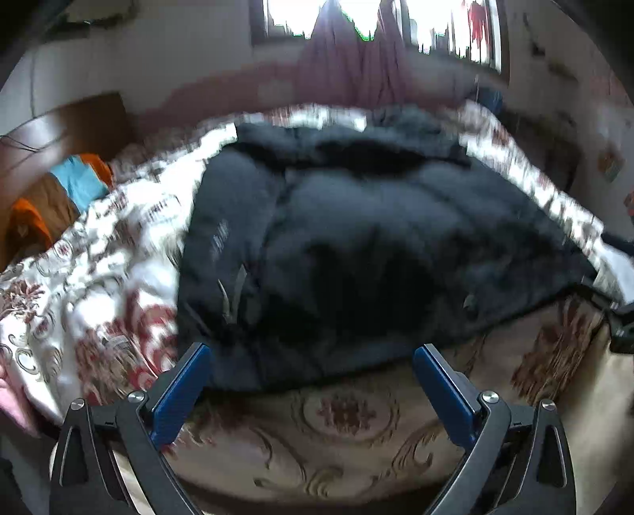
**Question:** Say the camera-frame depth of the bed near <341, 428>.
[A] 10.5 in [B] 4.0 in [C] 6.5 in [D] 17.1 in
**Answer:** C

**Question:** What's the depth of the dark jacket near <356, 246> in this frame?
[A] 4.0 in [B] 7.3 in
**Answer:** B

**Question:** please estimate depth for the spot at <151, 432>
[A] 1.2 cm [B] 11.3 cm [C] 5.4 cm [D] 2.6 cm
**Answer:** C

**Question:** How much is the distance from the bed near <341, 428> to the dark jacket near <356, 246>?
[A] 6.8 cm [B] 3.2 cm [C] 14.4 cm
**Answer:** C

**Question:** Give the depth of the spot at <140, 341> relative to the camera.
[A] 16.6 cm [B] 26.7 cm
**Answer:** A

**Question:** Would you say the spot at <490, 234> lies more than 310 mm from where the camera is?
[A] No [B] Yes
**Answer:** A

